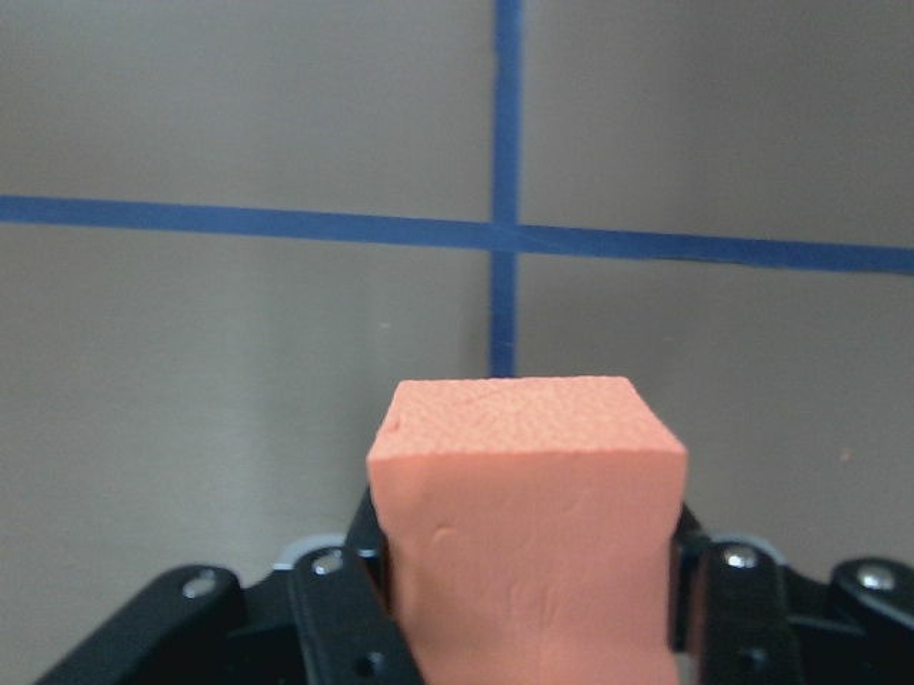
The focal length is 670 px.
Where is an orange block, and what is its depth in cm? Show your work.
Location: (529, 493)
Edge pixels: (386, 530), (671, 530)
Apparent size = 671 − 386 = 285 px
True size ≈ 5.3 cm
Distance from the camera = focal length × true size / apparent size = 670 × 5.3 / 285 = 12.5 cm
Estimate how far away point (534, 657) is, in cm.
13.2
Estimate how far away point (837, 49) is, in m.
0.231
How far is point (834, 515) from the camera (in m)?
0.248
